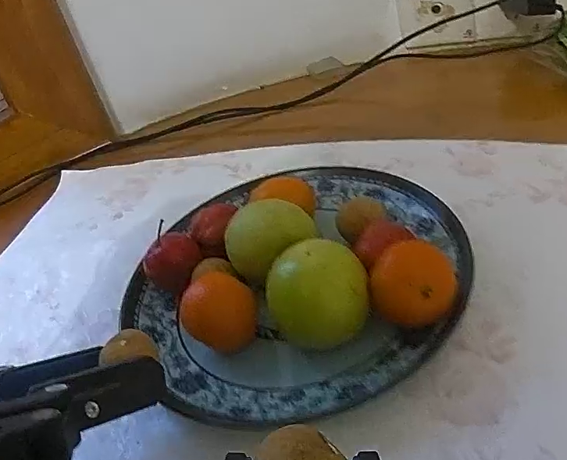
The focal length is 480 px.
How much farther away does the spot at pixel [89, 123] sit than the spot at pixel [106, 276], in mm? A rough figure will do. Write numbers in words.
one hundred ninety-seven millimetres

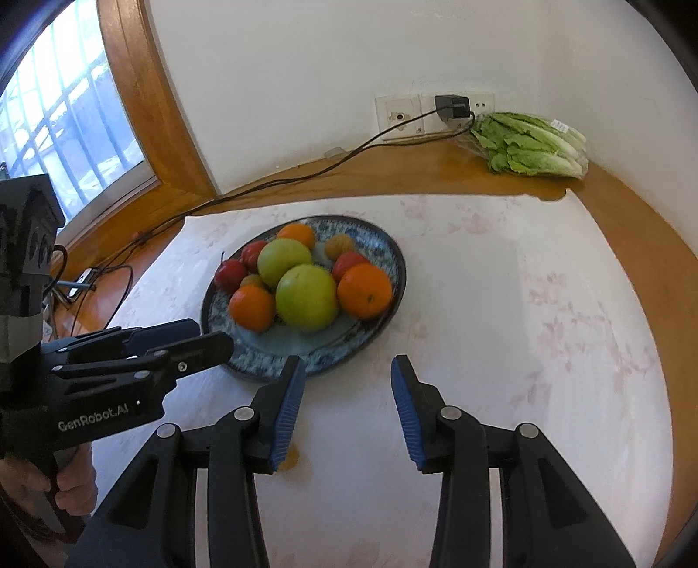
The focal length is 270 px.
How much farther away does the spot at pixel [394, 445] sit than the spot at pixel [289, 391], in mm? A rough figure will do. Write numbers in words.
forty-four millimetres

